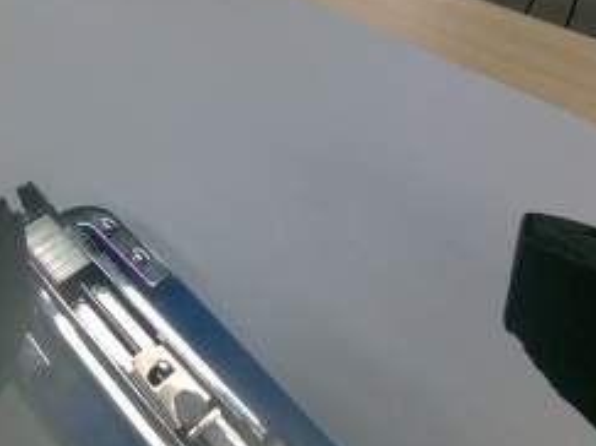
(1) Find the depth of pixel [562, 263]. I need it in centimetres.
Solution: ~8.7 cm
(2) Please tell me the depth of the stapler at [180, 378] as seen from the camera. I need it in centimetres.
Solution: ~12.7 cm
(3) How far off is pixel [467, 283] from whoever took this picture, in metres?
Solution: ~0.188 m
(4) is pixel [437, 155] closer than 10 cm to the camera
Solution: no
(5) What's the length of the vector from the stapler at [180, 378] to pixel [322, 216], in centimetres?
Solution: ~9.1 cm
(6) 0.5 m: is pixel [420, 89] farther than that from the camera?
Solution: no
